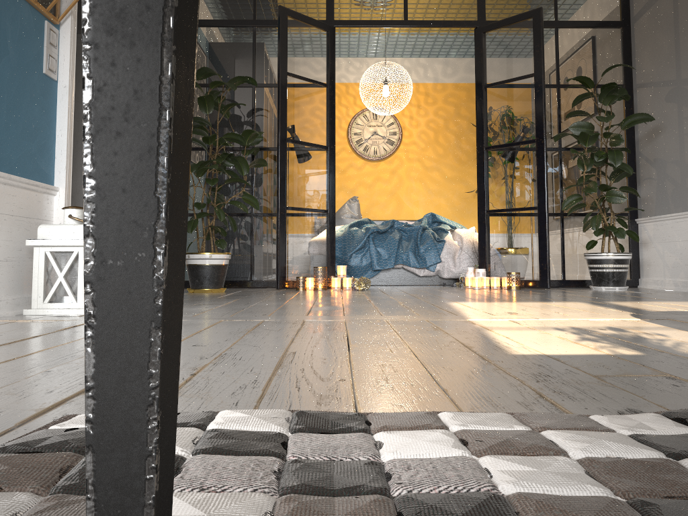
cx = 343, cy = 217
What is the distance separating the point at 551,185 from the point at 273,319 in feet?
12.0

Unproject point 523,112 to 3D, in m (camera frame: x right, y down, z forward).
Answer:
(1.50, -0.88, 4.97)

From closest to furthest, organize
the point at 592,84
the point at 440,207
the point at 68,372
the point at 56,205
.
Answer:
the point at 68,372 < the point at 56,205 < the point at 592,84 < the point at 440,207

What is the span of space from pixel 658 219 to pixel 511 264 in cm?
123

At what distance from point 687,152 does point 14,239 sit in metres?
4.48

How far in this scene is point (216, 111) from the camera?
524 centimetres

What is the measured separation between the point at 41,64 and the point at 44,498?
278cm

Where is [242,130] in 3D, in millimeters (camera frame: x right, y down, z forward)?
(-891, -770, 5236)

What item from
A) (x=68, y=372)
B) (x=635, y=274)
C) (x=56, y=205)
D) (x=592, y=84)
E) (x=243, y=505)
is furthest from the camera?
(x=635, y=274)

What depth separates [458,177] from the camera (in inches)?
311

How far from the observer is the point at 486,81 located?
523 centimetres

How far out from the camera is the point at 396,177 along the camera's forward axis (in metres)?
7.90

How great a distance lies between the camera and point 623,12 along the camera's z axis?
5.35m

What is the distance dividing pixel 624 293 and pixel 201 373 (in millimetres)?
3793

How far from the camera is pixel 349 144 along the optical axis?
7.93m

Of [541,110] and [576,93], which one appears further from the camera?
[576,93]

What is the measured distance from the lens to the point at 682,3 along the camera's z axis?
179 inches

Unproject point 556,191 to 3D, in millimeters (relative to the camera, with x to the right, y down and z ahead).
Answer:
(1871, -225, 5230)

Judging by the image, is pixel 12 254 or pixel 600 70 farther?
pixel 600 70

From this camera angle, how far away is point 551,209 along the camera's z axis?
205 inches

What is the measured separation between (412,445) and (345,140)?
739 centimetres

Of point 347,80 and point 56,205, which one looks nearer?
point 56,205

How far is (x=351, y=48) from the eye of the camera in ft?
25.1
